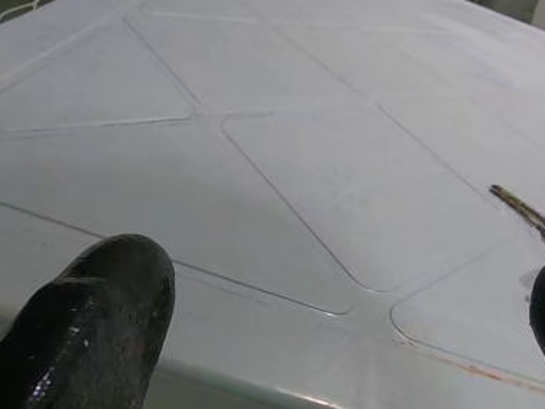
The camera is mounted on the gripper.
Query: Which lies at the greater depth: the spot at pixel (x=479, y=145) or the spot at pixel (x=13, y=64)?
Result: The spot at pixel (x=479, y=145)
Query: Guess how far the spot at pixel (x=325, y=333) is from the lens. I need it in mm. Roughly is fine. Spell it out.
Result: One hundred sixty-eight millimetres
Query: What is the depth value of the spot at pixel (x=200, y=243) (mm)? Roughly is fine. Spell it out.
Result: One hundred eighty-six millimetres
